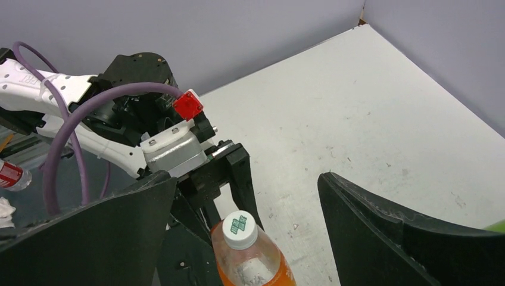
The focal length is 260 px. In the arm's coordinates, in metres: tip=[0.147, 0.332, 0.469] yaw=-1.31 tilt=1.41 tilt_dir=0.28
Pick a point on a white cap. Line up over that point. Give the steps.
White cap: pixel (239, 223)
Going straight down, the gripper lands at: (276, 262)
Offset right in the picture ≈ -0.018 m
Offset up in the picture ≈ -0.007 m, ignoring height (the point only appears above the landing spot because of the viewpoint)
Picture right, in the arm's axes = (cos(yaw), sin(yaw)) = (cos(-1.31), sin(-1.31)) = (0.258, -0.966)
Picture up, in the arm's axes = (-sin(yaw), cos(yaw)) = (0.966, 0.258)
Move = offset right × picture right + offset up × picture up = -0.018 × (0.258, -0.966) + (-0.007) × (0.966, 0.258) = (-0.011, 0.016) m
Goal = tip + move = (0.147, 0.332) + (-0.011, 0.016) = (0.136, 0.348) m
Length of the move = √((-0.011)² + 0.016²) = 0.019 m
Lined up already (within 0.02 m)? 0.019 < 0.02, so yes
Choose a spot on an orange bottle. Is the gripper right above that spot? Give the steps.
Orange bottle: pixel (251, 263)
Going straight down, the gripper lands at: (276, 262)
Offset right in the picture ≈ -0.011 m
Offset up in the picture ≈ -0.036 m
Picture right, in the arm's axes = (cos(yaw), sin(yaw)) = (cos(-1.31), sin(-1.31)) = (0.258, -0.966)
Picture up, in the arm's axes = (-sin(yaw), cos(yaw)) = (0.966, 0.258)
Move = offset right × picture right + offset up × picture up = -0.011 × (0.258, -0.966) + (-0.036) × (0.966, 0.258) = (-0.038, 0.001) m
Goal = tip + move = (0.147, 0.332) + (-0.038, 0.001) = (0.109, 0.333) m
Length of the move = √((-0.038)² + 0.001²) = 0.038 m
Lined up (within 0.02 m)? 0.038 ≥ 0.02, so no
